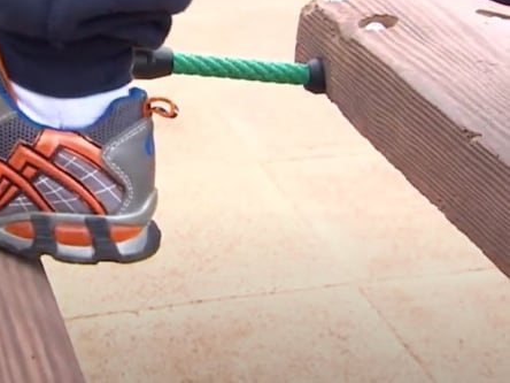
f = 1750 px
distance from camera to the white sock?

approx. 88 cm

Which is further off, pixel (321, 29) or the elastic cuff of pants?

pixel (321, 29)

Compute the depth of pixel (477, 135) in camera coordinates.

approx. 95 cm

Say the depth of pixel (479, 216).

approx. 94 cm

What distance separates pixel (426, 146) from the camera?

approx. 100 cm

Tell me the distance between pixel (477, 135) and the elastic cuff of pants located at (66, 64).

approx. 24 cm

